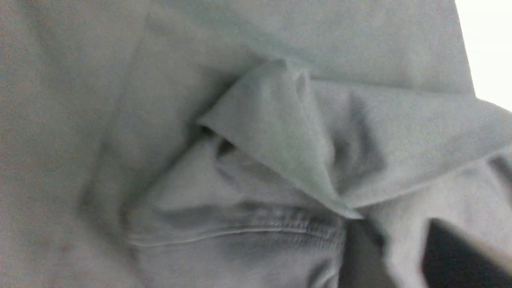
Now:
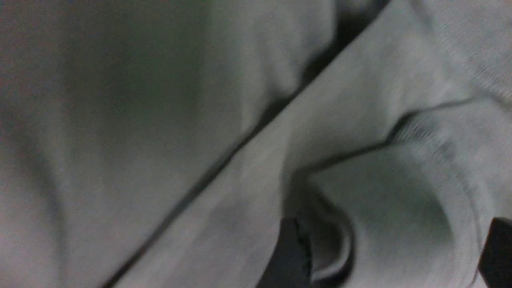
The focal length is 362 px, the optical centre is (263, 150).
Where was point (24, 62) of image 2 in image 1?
out of view
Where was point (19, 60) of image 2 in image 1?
out of view
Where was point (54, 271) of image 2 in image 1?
out of view
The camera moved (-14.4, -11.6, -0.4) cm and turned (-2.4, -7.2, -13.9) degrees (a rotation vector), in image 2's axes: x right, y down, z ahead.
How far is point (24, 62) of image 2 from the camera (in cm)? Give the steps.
Same point in image 1: out of view, so can't triangulate
Depth by eye ≈ 15.3 cm
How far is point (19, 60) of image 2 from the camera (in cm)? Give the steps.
Same point in image 1: out of view, so can't triangulate
Depth by eye ≈ 15.2 cm
